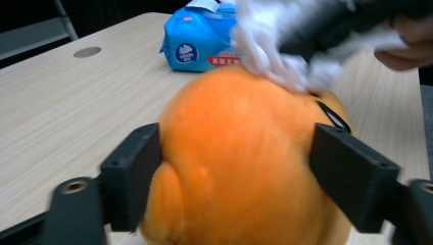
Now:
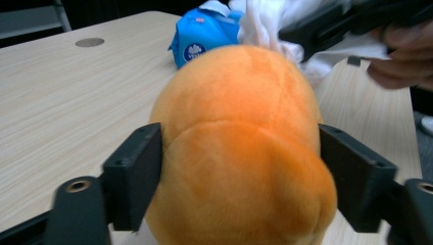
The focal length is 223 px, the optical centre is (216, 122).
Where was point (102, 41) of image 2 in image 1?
[99, 49]
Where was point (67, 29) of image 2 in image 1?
[74, 38]
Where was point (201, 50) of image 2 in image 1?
[192, 49]
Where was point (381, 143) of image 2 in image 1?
[383, 130]
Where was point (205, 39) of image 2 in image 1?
[195, 38]
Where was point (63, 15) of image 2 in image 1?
[69, 25]
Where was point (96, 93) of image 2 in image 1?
[92, 103]
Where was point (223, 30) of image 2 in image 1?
[212, 27]
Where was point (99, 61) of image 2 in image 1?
[96, 71]
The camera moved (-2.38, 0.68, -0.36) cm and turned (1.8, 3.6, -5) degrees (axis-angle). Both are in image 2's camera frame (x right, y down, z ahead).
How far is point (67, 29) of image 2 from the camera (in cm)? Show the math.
Same point in image 1: (74, 38)
Lens distortion: small
With the camera's turn undone = (74, 38) rotated by (-1.8, -3.6, 5) degrees = (63, 30)
Parallax in x = 63 - 67 = -4 px, too small to triangulate
Depth by eye ~ 169.4 cm
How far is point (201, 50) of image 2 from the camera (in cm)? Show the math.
Same point in image 1: (192, 49)
Lens distortion: small
With the camera's turn undone = (192, 49) rotated by (-1.8, -3.6, 5) degrees = (184, 54)
Parallax in x = 184 - 201 = -17 px
Pixels from centre = 184 - 216 = -32 px
Depth = (focal length * move right - pixels from centre * move ahead) / parallax = (223 * (-2.38) - (-32) * (-0.36)) / (-17) = (-530.74 - 11.52) / (-17) = -542.26 / (-17) = 31.9 cm
